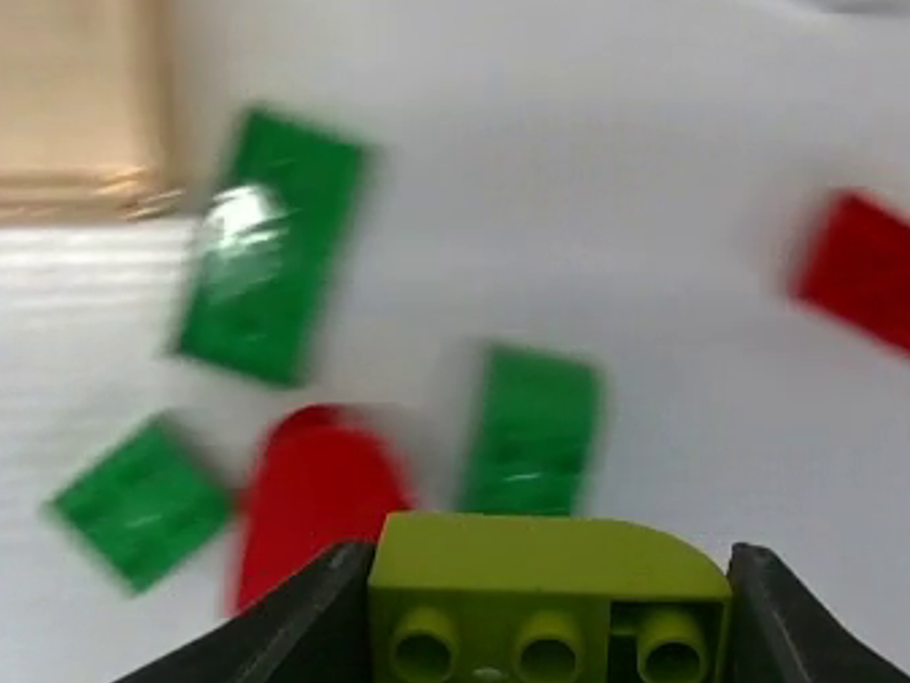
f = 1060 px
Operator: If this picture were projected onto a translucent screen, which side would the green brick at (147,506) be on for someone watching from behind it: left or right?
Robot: right
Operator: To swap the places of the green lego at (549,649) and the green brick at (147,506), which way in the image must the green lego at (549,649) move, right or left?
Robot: left
